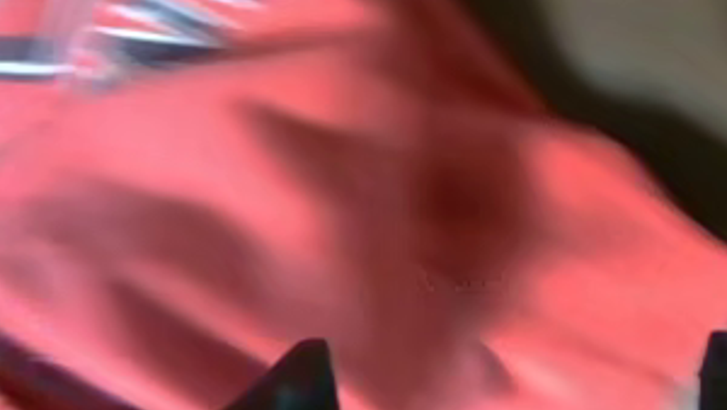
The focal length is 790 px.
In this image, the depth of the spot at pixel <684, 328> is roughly 0.174 m.
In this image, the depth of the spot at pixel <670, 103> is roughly 0.199 m.
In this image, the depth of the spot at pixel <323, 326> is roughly 0.179 m.
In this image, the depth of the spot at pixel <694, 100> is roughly 0.196 m.
